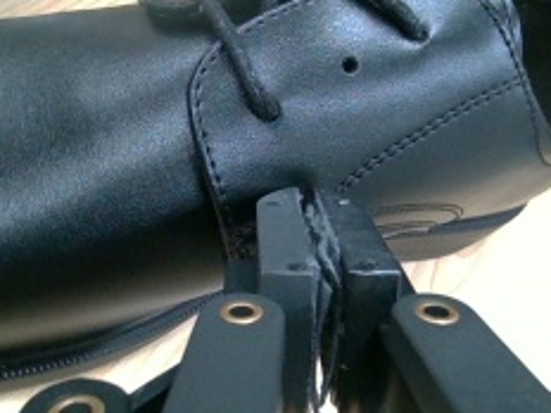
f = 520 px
> How far does the camera sit from point (347, 148)? In cm, please. Write numbers in words.
thirteen centimetres
> what is distance of point (338, 373) to the camera
In cm, please. Write numbers in words.
eight centimetres
> Am I right that point (343, 191) is closer to the camera than point (290, 328), or not?
no
> Could you estimate how far point (526, 100) is from the camera? In cm, please. Write numbers in words.
fourteen centimetres
> What depth would a depth sensor at the camera report for point (533, 169)? In cm, please. Write numbers in words.
fifteen centimetres
> Say the depth of point (433, 155). In cm, please. Write numbers in words.
fourteen centimetres
